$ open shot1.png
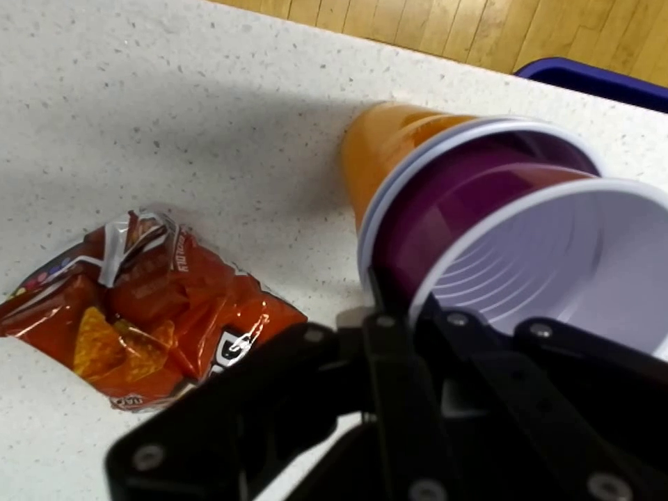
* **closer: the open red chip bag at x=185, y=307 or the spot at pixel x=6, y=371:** the open red chip bag at x=185, y=307
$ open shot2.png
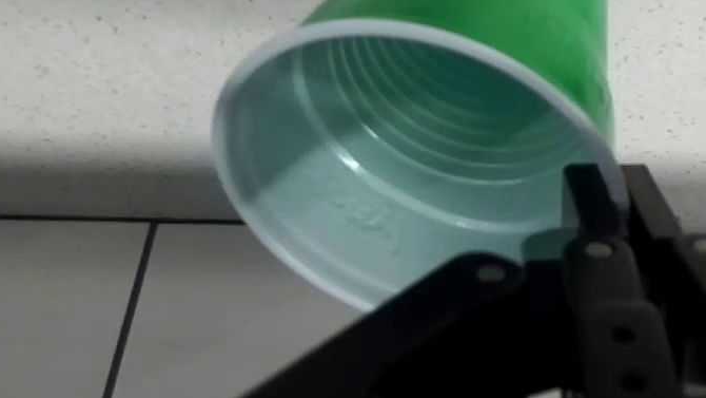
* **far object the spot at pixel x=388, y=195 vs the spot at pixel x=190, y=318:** the spot at pixel x=190, y=318
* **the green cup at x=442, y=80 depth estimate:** 20.2 cm
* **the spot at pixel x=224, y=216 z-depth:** 55.4 cm
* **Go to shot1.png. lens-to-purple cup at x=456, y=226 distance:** 14.0 cm
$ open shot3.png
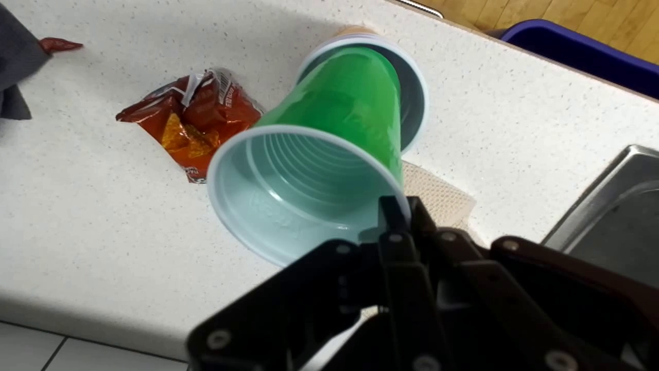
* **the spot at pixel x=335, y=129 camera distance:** 13.3 cm
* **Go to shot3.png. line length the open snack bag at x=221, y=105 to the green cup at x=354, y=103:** 21.8 cm
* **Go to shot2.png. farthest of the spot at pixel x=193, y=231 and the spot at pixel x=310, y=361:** the spot at pixel x=193, y=231
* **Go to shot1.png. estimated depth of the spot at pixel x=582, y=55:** 112.6 cm
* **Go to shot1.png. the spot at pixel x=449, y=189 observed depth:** 15.5 cm
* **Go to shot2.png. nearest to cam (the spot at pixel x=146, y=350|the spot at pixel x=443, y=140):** the spot at pixel x=443, y=140
